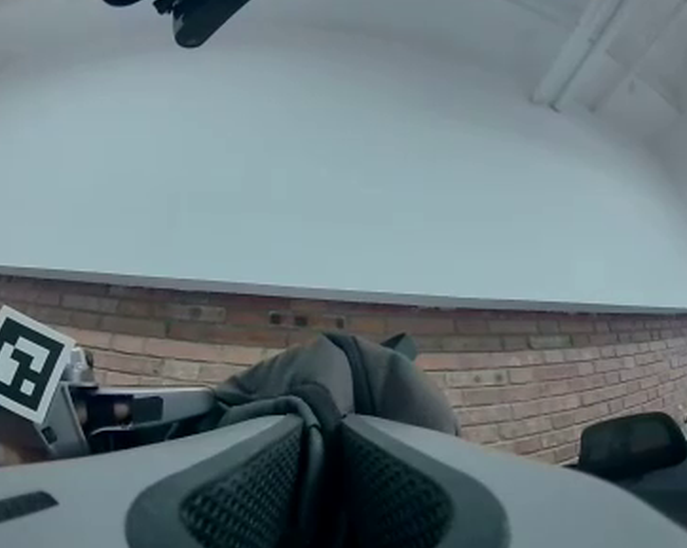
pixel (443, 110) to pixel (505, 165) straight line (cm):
38.8
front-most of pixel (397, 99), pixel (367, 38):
pixel (397, 99)
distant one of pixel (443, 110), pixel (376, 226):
pixel (443, 110)
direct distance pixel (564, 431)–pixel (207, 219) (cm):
141.2
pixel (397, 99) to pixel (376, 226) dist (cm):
74.1
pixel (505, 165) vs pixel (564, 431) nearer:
pixel (564, 431)
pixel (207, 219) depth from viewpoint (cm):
79.8
